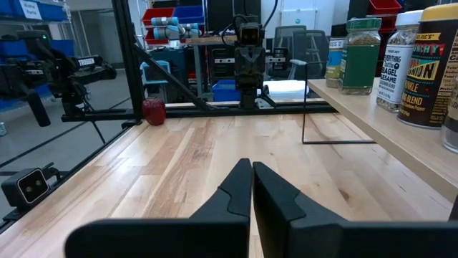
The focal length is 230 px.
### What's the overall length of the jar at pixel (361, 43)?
0.106 meters

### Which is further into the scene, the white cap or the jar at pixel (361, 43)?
the jar

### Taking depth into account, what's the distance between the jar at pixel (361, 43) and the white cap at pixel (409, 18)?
0.086 meters

